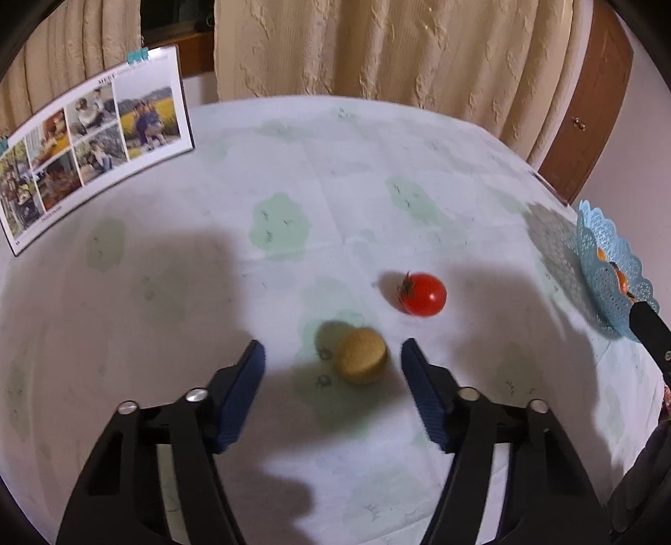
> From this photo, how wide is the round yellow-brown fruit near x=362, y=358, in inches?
0.9 in
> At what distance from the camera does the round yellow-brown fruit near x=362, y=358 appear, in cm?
11.0 cm
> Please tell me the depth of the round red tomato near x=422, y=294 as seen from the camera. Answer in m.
0.136 m
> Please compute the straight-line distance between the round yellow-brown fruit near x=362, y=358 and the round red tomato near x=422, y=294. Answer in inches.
2.1 in
